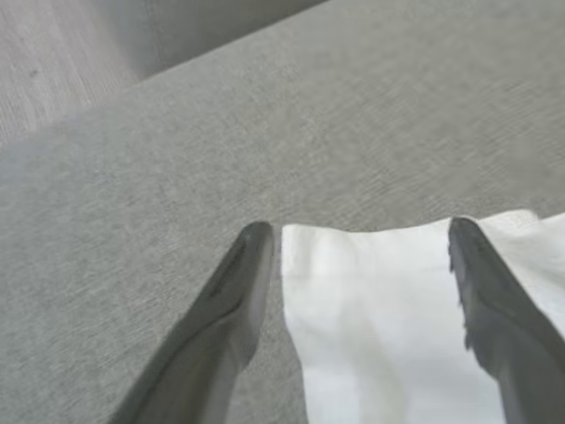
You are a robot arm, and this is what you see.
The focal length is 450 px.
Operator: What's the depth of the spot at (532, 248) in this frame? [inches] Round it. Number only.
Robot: 6
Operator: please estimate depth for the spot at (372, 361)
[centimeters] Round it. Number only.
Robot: 14
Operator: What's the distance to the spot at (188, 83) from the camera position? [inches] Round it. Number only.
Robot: 8
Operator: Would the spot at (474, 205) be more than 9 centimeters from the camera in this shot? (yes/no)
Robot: Yes
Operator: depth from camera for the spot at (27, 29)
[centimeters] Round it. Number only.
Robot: 73
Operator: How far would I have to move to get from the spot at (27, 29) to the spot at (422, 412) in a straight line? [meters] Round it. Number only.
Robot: 0.80
